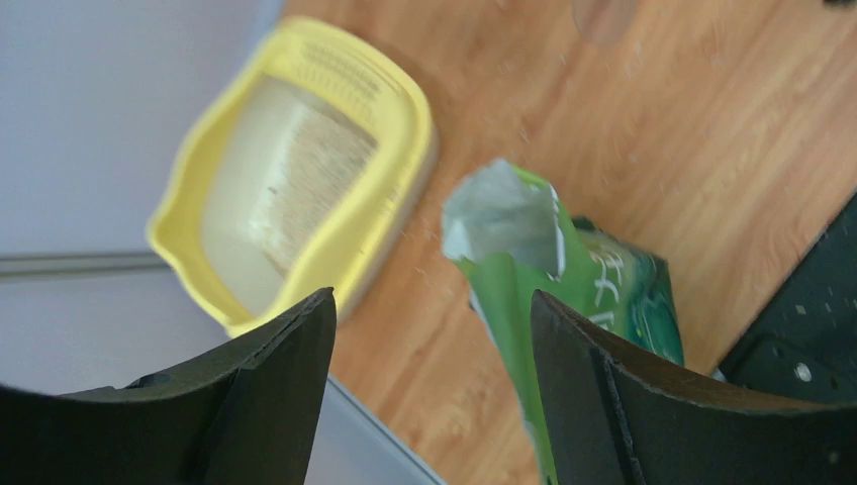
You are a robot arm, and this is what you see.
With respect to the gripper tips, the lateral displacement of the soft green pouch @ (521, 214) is 0.054 metres right.
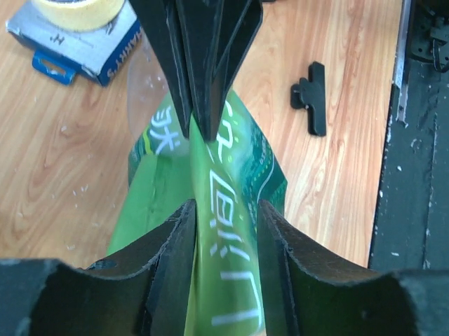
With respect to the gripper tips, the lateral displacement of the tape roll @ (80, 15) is 0.154 metres left.
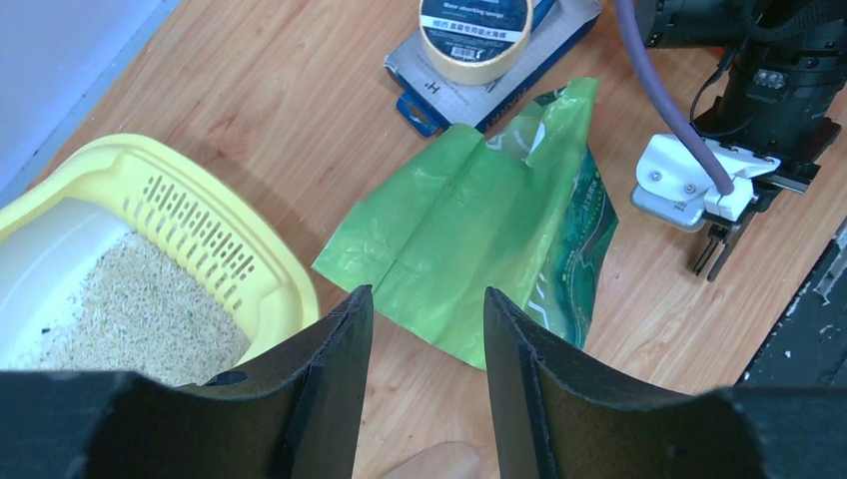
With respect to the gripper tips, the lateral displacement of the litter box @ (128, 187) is 0.254 metres left.
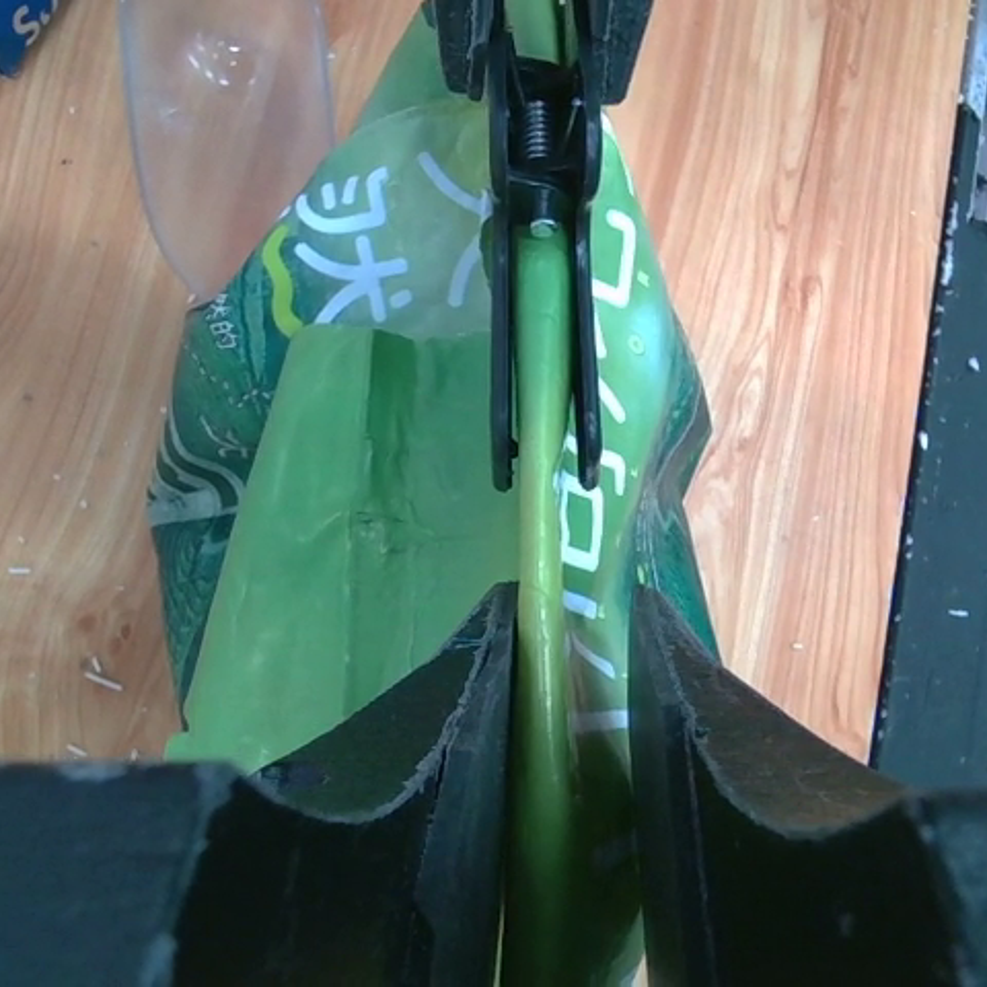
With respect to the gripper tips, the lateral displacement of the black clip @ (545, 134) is 0.004 metres left.
